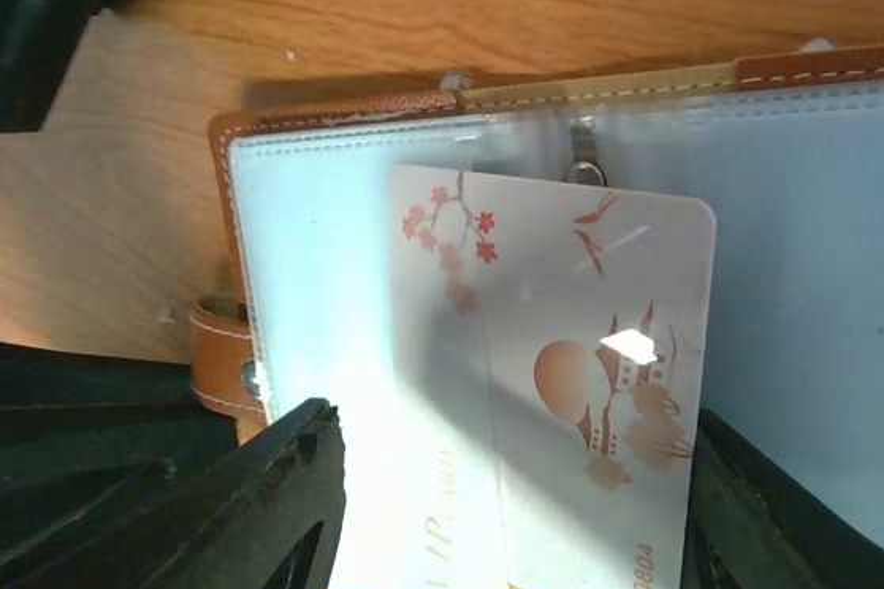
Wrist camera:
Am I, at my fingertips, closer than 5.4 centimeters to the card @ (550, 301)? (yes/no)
Yes.
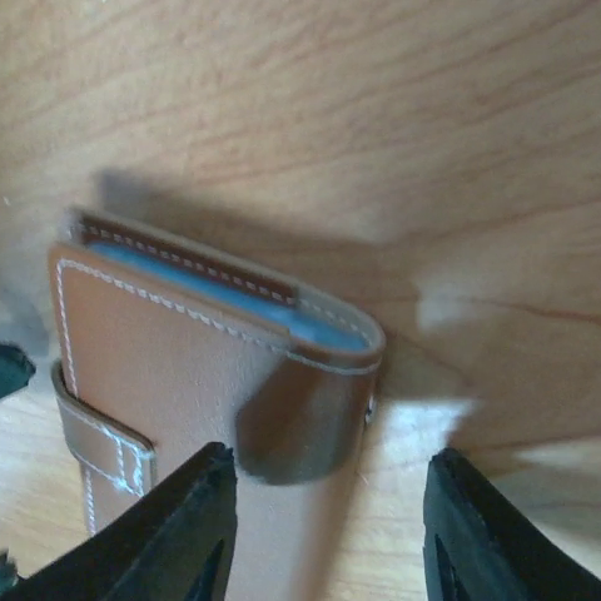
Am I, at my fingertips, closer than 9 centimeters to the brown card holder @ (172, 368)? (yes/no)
Yes.
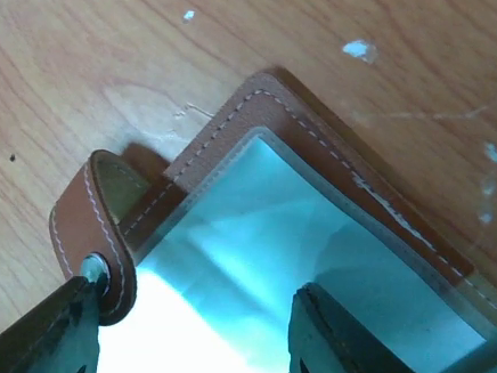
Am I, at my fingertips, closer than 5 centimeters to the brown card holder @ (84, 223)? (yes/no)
Yes.
